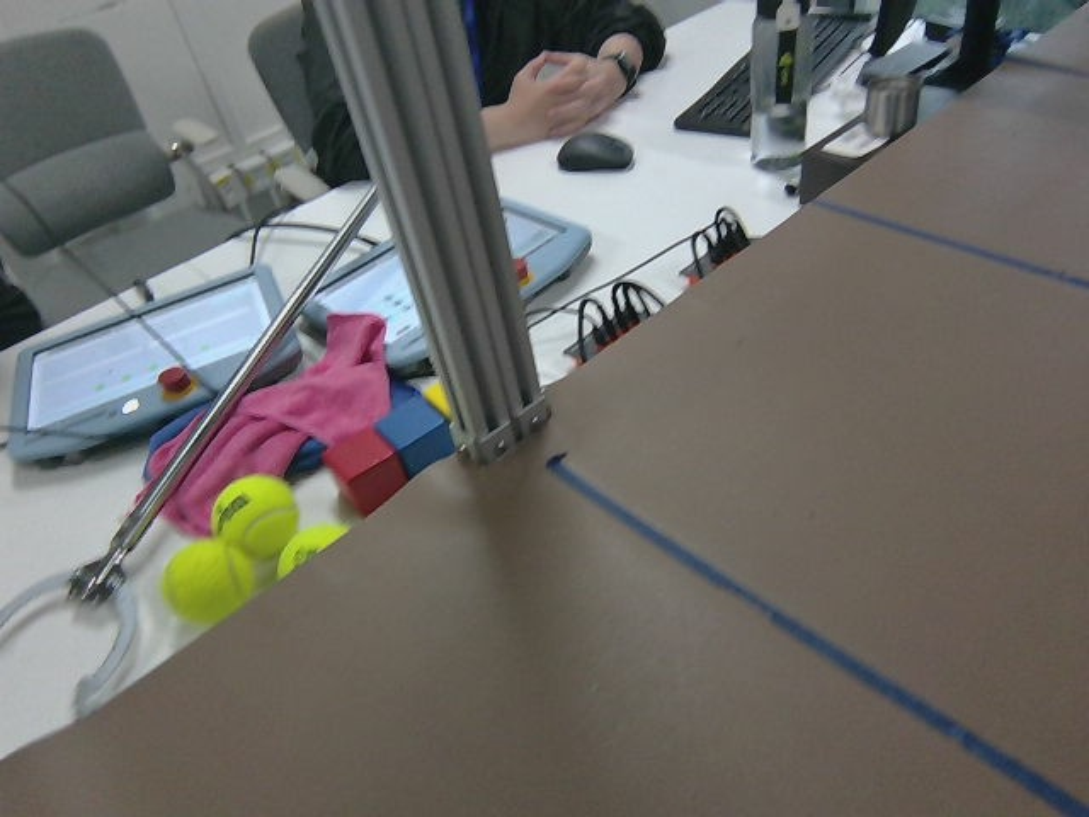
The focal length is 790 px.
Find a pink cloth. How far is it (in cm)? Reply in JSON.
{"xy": [290, 417], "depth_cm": 71.7}
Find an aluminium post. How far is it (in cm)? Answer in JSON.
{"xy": [434, 222], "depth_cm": 43.7}
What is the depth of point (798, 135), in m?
0.981
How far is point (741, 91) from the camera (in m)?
1.193
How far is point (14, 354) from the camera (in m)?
0.938
